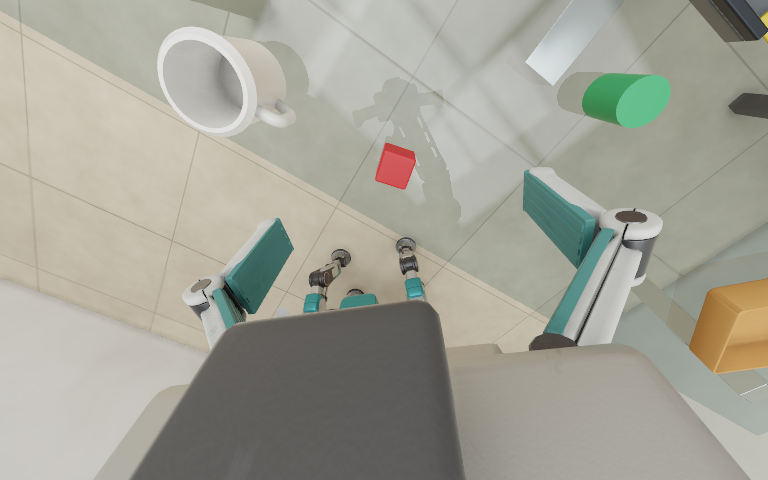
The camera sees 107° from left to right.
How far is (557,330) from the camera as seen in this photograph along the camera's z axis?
7.1 cm

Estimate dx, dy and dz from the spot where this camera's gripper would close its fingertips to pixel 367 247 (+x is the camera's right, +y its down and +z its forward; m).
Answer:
(-0.088, 0.053, 1.198)

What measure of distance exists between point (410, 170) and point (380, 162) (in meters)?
0.037

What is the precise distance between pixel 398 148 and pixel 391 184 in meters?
0.045

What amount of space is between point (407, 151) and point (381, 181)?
0.163ft

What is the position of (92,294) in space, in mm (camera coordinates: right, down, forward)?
(-1661, 311, 1615)

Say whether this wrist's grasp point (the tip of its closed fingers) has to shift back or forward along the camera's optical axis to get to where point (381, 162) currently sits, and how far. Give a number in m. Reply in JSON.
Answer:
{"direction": "forward", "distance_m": 0.160}

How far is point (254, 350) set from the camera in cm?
3.6

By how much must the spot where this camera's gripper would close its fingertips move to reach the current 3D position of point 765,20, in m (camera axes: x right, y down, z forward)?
(0.345, -0.187, 0.091)

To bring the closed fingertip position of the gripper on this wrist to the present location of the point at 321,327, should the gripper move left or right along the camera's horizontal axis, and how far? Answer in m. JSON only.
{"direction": "left", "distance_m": 0.016}

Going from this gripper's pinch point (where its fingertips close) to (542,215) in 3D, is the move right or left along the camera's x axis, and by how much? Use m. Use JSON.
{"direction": "right", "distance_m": 0.070}

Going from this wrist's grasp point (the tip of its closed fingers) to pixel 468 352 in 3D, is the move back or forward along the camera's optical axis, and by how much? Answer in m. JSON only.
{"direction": "back", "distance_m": 0.114}

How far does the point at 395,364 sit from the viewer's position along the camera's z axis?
0.097 ft

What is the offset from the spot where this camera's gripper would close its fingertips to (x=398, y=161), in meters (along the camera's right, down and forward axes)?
(0.009, -0.075, 0.158)

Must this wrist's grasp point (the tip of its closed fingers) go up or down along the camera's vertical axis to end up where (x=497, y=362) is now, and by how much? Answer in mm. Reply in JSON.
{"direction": "down", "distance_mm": 38}

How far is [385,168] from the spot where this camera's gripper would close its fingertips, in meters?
0.177

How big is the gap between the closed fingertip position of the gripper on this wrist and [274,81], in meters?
0.231

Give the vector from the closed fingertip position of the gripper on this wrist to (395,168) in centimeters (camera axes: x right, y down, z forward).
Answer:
(0.5, -6.8, 16.2)

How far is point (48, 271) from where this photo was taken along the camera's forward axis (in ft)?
5.037

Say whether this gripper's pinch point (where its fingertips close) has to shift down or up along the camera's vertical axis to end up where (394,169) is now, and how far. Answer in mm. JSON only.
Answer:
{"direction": "up", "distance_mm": 67}
